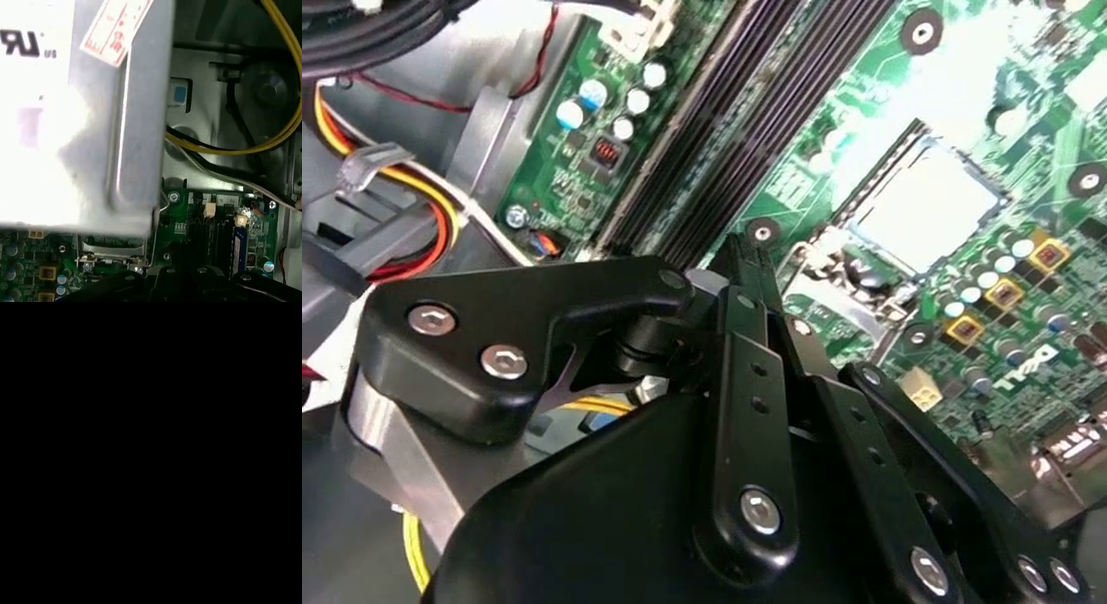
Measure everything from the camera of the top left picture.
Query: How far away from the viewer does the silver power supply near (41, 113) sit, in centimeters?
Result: About 4.1 cm
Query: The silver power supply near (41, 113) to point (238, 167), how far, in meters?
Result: About 0.172 m
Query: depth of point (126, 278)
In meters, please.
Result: About 0.097 m
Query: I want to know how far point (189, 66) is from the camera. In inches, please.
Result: About 7.7 in
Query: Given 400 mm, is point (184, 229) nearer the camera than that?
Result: Yes
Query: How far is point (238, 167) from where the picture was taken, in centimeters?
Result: About 18.9 cm
